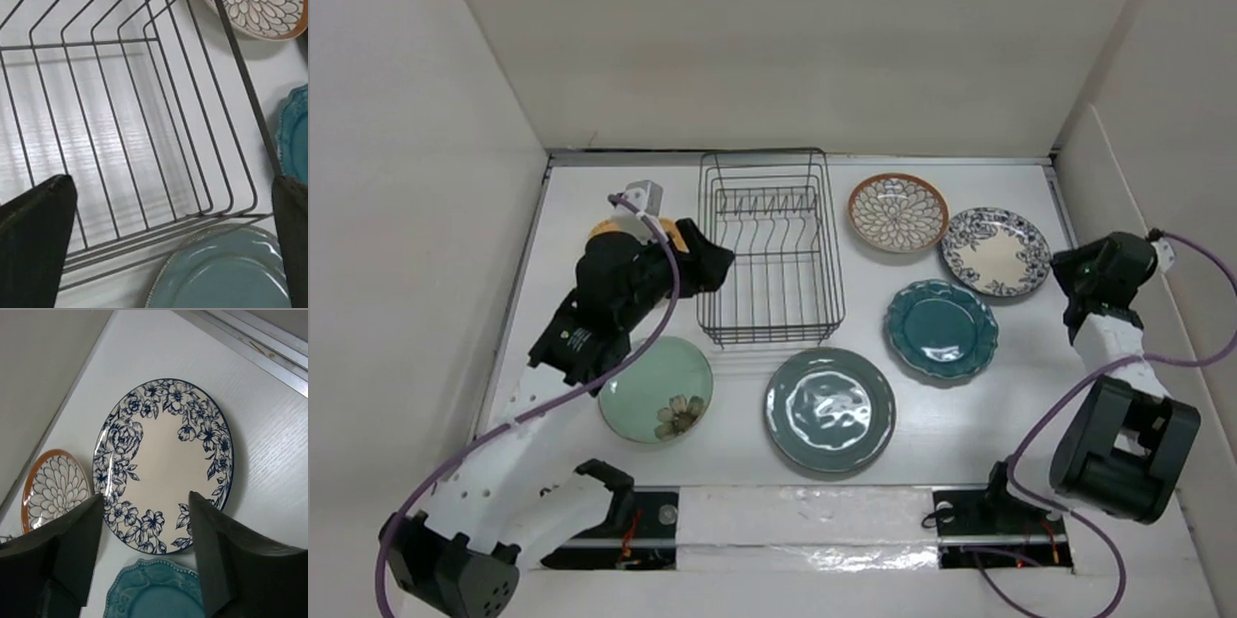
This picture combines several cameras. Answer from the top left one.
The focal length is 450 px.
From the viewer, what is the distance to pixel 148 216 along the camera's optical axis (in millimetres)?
440

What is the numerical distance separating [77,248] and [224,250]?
14.9 centimetres

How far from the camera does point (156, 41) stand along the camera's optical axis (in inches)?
19.74

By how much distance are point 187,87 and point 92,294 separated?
241 millimetres

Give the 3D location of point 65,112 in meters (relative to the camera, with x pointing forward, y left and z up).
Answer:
(0.432, 0.083, 0.040)

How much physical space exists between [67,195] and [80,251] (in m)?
0.27

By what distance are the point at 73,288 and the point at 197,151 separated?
0.19m

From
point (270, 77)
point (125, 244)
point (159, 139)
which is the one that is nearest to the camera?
point (125, 244)

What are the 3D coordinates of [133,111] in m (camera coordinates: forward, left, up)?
(0.464, 0.021, 0.044)

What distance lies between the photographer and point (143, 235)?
1.418 ft

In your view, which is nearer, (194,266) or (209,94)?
(194,266)

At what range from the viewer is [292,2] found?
0.59 m

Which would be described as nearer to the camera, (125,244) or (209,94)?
(125,244)

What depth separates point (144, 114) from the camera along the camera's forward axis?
469 millimetres

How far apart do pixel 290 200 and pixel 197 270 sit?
0.33 m

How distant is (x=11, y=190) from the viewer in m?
0.39

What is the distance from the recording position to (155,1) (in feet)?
1.70

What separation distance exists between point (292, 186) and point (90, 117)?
33.4cm

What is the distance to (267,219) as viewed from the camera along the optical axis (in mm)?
501

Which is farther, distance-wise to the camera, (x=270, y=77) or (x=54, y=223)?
(x=270, y=77)

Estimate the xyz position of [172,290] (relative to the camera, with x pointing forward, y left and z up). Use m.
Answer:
(0.421, -0.018, -0.127)

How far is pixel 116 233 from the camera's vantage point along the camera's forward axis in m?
0.42

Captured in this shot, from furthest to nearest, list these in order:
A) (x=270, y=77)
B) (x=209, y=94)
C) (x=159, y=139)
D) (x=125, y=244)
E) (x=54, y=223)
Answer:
1. (x=270, y=77)
2. (x=209, y=94)
3. (x=159, y=139)
4. (x=125, y=244)
5. (x=54, y=223)
